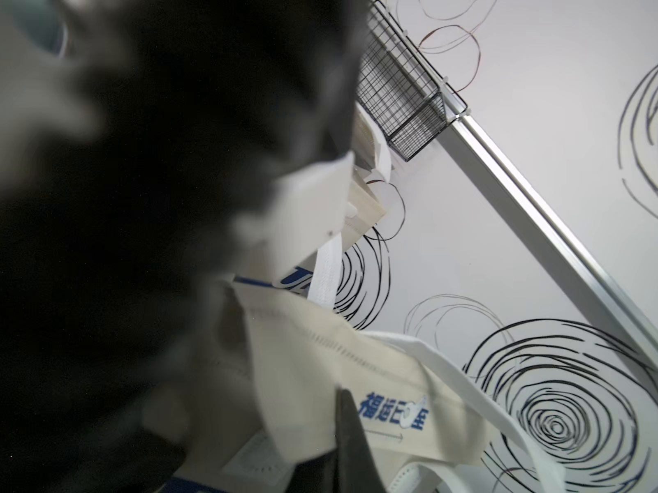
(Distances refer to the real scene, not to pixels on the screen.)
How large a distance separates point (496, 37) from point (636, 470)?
0.697 meters

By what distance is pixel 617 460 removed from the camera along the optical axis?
1.445 feet

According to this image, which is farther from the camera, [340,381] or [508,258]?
[508,258]

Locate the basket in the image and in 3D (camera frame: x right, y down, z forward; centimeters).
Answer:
(408, 97), at (14.6, -25.2, 49.8)

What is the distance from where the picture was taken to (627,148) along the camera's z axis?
40.3 cm

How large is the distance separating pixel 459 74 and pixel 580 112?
0.198m

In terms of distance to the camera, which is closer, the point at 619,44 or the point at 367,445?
the point at 367,445

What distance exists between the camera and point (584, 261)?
0.406m

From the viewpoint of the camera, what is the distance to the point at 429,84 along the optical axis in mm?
478

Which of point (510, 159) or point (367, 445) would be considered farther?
point (510, 159)

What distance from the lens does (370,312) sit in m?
0.600

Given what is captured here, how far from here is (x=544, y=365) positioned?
475 mm

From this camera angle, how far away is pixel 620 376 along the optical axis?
43.1 centimetres

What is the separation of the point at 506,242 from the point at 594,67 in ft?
0.899

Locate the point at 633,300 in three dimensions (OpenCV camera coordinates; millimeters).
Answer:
(462, 76, 409)

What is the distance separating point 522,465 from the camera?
1.631 ft

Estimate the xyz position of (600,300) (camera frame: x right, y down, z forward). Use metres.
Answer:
(0.403, 0.075, 0.401)

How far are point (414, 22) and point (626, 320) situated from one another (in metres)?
0.583
